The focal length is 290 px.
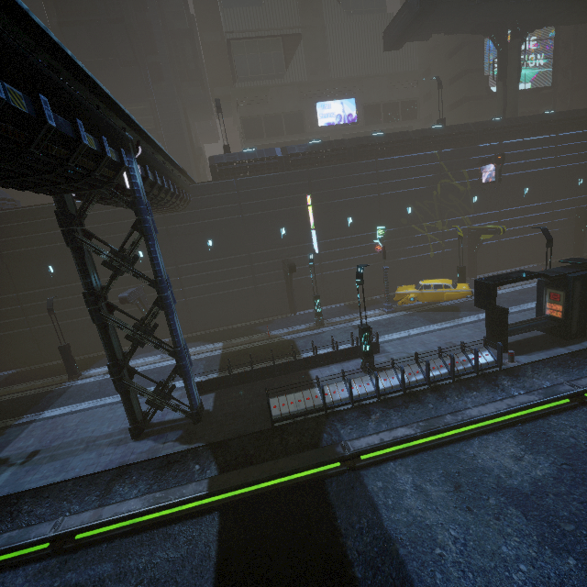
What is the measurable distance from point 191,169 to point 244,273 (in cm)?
1952

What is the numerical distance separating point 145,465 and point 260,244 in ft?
57.9

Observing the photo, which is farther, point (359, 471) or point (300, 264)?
point (300, 264)

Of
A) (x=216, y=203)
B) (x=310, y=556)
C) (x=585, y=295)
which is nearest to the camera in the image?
(x=310, y=556)

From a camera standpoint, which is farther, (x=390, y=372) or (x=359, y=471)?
(x=390, y=372)

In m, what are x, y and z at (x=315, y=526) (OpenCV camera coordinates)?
(0.70, 7.19, 9.08)

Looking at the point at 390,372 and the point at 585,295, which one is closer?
the point at 390,372

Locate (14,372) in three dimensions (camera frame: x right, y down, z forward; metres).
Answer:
(-21.83, 6.20, 22.94)

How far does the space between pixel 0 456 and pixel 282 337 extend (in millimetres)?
15286

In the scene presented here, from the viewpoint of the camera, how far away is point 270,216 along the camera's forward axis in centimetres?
2445

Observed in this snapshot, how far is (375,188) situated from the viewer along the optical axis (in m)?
25.5

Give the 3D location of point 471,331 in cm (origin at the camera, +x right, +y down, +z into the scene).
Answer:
(1072, 229, 1764)

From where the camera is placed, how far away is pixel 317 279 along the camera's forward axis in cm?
2631

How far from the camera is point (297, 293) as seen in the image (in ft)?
86.9

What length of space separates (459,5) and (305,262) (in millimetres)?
25069

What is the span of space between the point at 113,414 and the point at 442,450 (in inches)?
604

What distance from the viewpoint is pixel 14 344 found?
921 inches

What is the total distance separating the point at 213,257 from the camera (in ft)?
80.6

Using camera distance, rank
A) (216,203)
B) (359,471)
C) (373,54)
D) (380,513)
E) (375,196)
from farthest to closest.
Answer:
(373,54)
(375,196)
(216,203)
(359,471)
(380,513)

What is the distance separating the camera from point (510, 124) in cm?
2698

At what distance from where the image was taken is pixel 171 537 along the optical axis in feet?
31.0

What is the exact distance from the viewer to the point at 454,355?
1397 cm

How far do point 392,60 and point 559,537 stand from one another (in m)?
47.4
